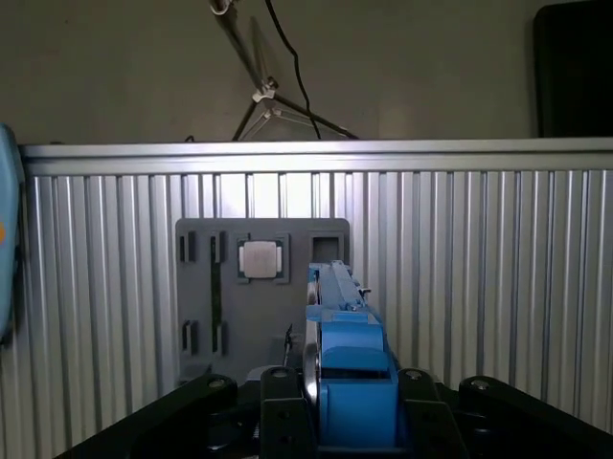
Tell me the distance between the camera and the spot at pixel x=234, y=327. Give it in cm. 45.4 cm.
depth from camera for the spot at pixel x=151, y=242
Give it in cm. 46.0 cm.
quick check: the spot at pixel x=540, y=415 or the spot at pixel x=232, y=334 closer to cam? The spot at pixel x=540, y=415.
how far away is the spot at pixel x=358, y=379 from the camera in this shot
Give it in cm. 10.9 cm.
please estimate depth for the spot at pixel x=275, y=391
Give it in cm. 10.2 cm.
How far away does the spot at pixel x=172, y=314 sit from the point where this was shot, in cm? 46.2 cm.
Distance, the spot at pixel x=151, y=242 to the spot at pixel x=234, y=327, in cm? 14.4 cm.
